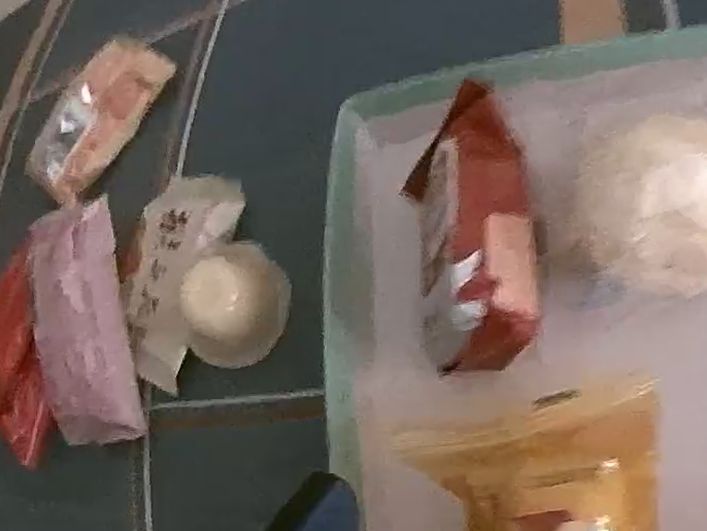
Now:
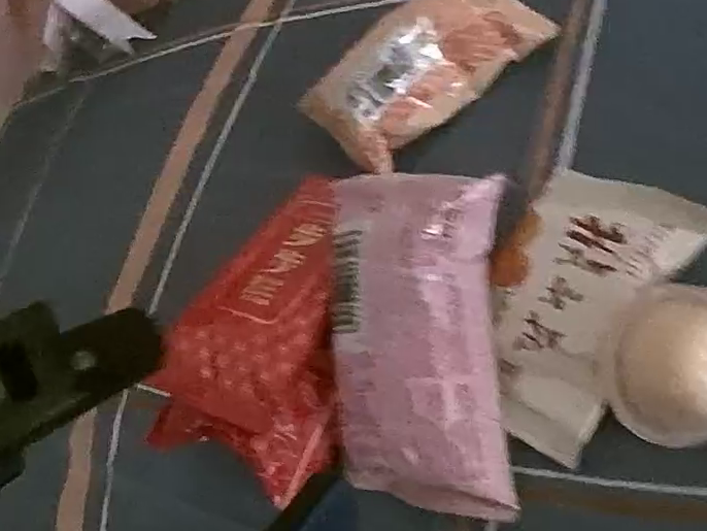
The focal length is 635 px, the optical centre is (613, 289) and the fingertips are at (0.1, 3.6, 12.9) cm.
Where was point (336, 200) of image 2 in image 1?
[32, 238]
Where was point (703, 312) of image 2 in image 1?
[205, 262]
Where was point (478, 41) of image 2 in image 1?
[122, 94]
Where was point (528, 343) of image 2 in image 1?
[144, 310]
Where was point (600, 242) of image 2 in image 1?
[175, 227]
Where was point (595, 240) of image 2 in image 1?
[172, 226]
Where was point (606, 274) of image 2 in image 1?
[178, 249]
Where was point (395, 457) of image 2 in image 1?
[68, 407]
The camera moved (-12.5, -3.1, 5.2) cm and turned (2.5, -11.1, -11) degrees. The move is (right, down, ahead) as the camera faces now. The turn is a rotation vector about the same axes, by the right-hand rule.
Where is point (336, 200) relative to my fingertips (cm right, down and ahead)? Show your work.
Match in image 1: (32, 238)
Lens distortion: too large to triangulate
Estimated depth ≈ 19.0 cm
Right of the camera ≈ -9.0 cm
Down from the camera ≈ -2.9 cm
Offset = (right, down, depth) - fingertips = (-9.0, -2.9, 19.0) - (0.1, 3.6, 12.9) = (-9.1, -6.5, 6.1) cm
Between the fingers? no
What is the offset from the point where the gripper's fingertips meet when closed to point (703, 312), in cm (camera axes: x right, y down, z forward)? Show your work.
Match in image 1: (205, 262)
Lens distortion: too large to triangulate
Estimated depth ≈ 16.1 cm
Right of the camera = (x - centre x) · depth / focal length = (703 - 613) · 16.1 / 635 = 2.3 cm
Down from the camera = (y - centre y) · depth / focal length = (312 - 289) · 16.1 / 635 = 0.6 cm
Offset = (right, down, depth) - fingertips = (2.3, 0.6, 16.1) - (0.1, 3.6, 12.9) = (2.2, -3.0, 3.2) cm
Between the fingers? no
